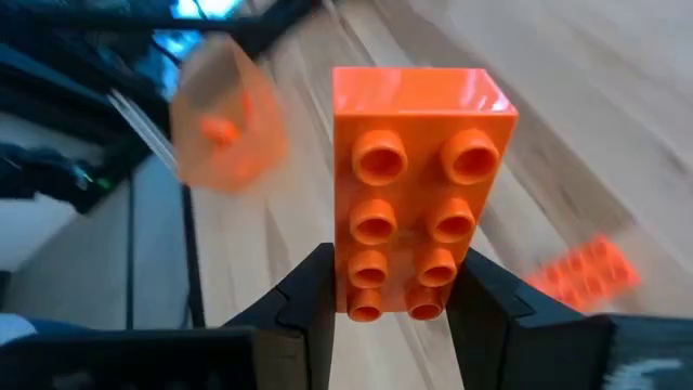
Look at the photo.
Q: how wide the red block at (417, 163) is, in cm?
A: 3.1 cm.
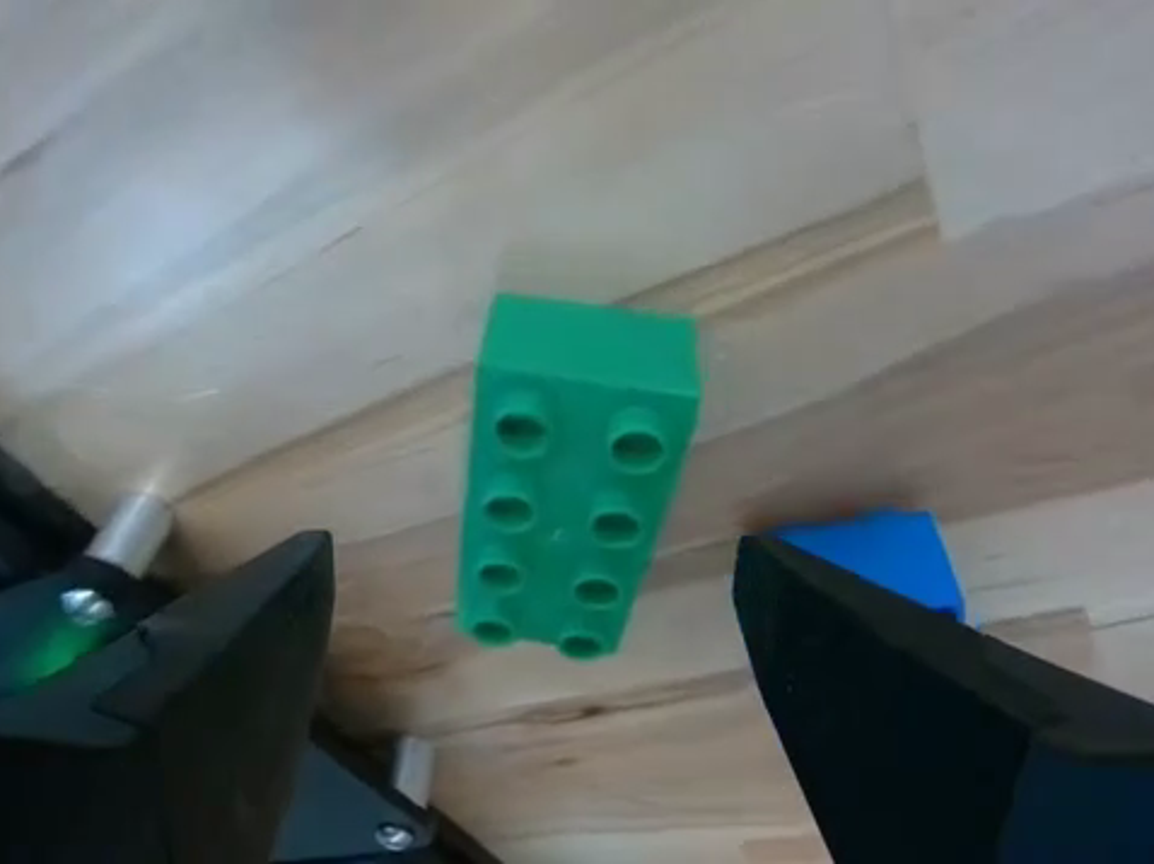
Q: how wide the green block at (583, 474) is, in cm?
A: 3.1 cm.
